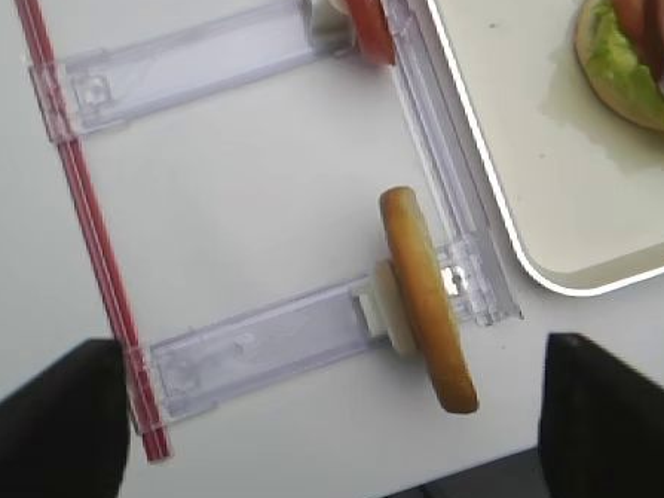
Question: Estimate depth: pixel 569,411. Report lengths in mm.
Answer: 108

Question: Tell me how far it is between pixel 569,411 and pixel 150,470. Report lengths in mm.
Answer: 272

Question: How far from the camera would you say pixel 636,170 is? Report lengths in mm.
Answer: 350

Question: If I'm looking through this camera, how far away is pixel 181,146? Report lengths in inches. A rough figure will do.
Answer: 14

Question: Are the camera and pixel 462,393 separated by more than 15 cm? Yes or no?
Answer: Yes

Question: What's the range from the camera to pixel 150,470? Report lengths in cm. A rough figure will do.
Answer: 34

